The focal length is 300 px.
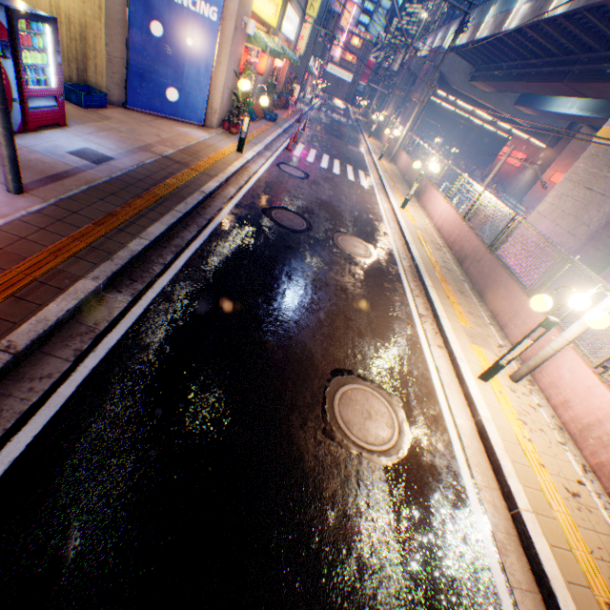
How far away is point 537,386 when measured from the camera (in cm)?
645

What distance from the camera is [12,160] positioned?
4625mm

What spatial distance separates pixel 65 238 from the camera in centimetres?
459

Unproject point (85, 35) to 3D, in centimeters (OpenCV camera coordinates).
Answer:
(-629, -770, 873)

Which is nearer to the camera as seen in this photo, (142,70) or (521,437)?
(521,437)

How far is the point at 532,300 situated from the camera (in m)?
4.81

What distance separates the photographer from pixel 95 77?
9.30m

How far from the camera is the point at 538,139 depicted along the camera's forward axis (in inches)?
1355

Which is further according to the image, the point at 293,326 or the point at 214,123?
the point at 214,123

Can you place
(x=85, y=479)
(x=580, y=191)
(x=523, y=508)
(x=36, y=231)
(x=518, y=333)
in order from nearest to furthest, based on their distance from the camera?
(x=85, y=479) → (x=523, y=508) → (x=36, y=231) → (x=518, y=333) → (x=580, y=191)

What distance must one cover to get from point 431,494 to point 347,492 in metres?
1.22

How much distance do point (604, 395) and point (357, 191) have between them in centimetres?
1167

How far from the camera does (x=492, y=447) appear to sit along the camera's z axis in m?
4.69

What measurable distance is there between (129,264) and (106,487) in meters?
3.23

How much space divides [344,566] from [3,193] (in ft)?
22.9

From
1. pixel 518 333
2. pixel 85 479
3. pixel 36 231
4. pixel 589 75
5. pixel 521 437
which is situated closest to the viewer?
pixel 85 479

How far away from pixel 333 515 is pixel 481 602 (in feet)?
5.81

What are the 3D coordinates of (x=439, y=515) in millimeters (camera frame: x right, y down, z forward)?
(1660, 2587, 3754)

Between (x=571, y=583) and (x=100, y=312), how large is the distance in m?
6.60

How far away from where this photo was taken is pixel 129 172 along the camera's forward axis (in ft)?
22.7

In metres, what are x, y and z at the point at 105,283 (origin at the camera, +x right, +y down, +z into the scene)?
(-2.82, -0.30, 4.31)

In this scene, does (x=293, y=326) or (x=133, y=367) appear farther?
(x=293, y=326)

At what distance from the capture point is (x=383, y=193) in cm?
1576
